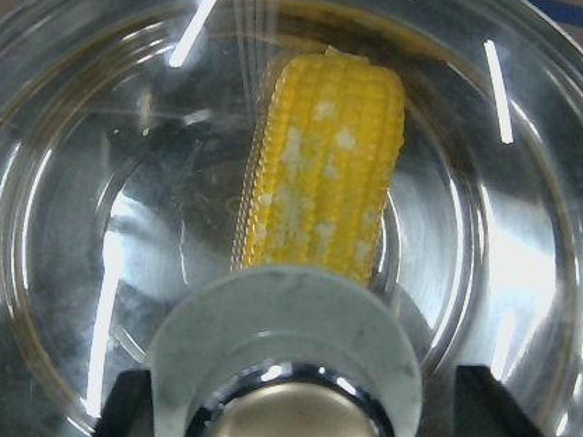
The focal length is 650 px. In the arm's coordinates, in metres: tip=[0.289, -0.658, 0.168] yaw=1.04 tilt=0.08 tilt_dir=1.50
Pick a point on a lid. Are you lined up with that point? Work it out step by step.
Lid: at (56, 201)
Spot straight below the gripper: (301, 392)
Error right in the image ≈ -0.081 m
Error up in the image ≈ 0.036 m
Image right, in the arm's axes = (cos(yaw), sin(yaw)) = (cos(1.04), sin(1.04)) = (0.506, 0.862)
Image up, in the arm's axes = (-sin(yaw), cos(yaw)) = (-0.862, 0.506)
Move = error right × image right + error up × image up = -0.081 × (0.506, 0.862) + 0.036 × (-0.862, 0.506) = (-0.072, -0.052) m
Target = tip + move = (0.289, -0.658) + (-0.072, -0.052) = (0.217, -0.710) m
Length of the move = √((-0.072)² + (-0.052)²) = 0.089 m
Lined up (within 0.02 m)? 0.089 ≥ 0.02, so no
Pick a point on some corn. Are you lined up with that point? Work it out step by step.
Corn: at (332, 137)
Spot straight below the gripper: (301, 392)
Error right in the image ≈ 0.022 m
Error up in the image ≈ 0.060 m
Image right, in the arm's axes = (cos(yaw), sin(yaw)) = (cos(1.04), sin(1.04)) = (0.506, 0.862)
Image up, in the arm's axes = (-sin(yaw), cos(yaw)) = (-0.862, 0.506)
Move = error right × image right + error up × image up = 0.022 × (0.506, 0.862) + 0.060 × (-0.862, 0.506) = (-0.041, 0.049) m
Target = tip + move = (0.289, -0.658) + (-0.041, 0.049) = (0.248, -0.609) m
Length of the move = √((-0.041)² + 0.049²) = 0.064 m
Lined up (within 0.02 m)? 0.064 ≥ 0.02, so no
